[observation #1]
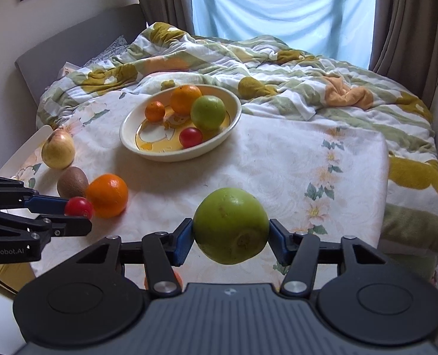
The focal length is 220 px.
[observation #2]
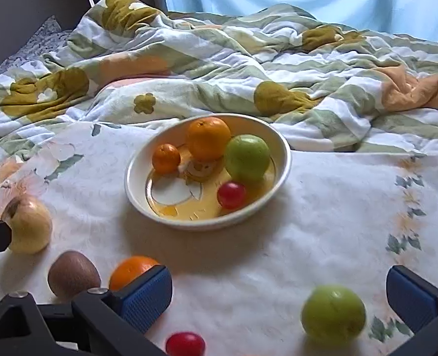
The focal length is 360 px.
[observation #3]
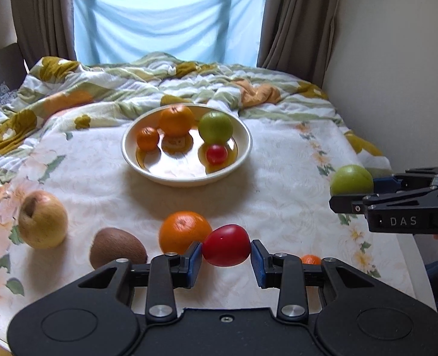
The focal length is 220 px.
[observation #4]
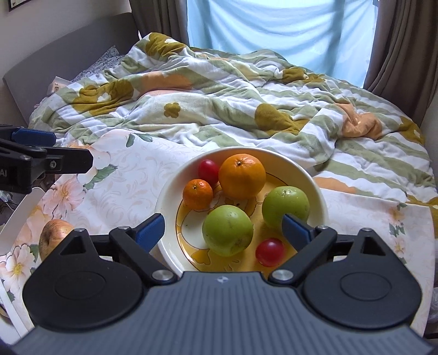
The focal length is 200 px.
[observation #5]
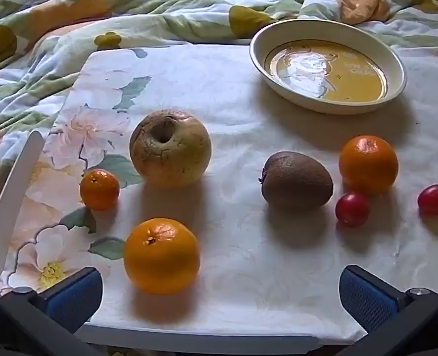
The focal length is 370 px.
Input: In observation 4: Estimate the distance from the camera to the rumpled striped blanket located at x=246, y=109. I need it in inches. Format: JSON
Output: {"result_in": 25.3}
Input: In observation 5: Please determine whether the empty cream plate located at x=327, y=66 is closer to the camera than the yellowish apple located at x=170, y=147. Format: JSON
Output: {"result": false}
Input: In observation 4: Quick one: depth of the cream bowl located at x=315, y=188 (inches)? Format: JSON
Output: {"result_in": 8.9}
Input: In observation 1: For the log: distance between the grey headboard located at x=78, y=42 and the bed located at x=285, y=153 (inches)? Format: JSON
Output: {"result_in": 59.4}
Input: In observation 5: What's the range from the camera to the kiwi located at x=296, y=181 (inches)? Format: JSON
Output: {"result_in": 11.6}
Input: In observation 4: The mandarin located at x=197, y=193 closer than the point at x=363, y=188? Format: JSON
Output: {"result": true}
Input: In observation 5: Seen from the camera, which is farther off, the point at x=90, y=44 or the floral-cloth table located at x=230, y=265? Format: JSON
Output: {"result": "point at x=90, y=44"}
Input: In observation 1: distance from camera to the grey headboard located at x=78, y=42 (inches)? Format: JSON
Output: {"result_in": 40.1}
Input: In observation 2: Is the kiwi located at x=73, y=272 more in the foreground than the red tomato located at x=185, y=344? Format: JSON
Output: {"result": false}
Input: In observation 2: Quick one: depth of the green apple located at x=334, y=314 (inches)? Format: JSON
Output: {"result_in": 9.8}
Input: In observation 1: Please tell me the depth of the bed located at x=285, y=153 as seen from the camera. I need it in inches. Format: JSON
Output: {"result_in": 11.5}
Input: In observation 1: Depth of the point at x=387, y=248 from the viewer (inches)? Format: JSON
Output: {"result_in": 12.9}
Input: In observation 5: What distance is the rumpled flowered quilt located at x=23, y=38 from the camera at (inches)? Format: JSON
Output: {"result_in": 33.5}
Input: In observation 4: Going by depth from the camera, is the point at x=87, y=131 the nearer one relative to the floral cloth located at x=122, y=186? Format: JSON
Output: {"result": false}
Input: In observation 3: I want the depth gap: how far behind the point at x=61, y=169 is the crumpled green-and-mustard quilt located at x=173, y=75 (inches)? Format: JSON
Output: {"result_in": 28.4}
